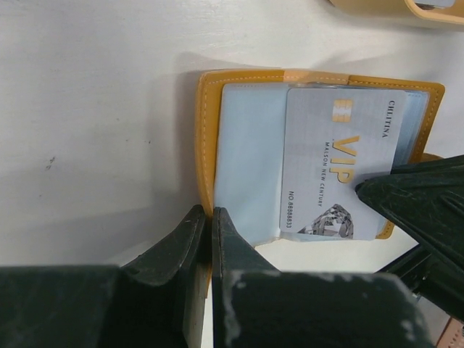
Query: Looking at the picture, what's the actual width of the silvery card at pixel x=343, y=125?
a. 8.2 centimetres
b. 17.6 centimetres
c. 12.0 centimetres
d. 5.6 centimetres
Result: d
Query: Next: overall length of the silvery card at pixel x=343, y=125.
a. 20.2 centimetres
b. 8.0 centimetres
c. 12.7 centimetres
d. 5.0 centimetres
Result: b
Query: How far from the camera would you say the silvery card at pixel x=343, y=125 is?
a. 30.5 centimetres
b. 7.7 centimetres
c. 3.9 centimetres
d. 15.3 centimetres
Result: d
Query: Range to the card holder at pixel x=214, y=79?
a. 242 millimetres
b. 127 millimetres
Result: b
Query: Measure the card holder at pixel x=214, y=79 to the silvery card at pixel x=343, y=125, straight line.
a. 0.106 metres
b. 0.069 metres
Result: b
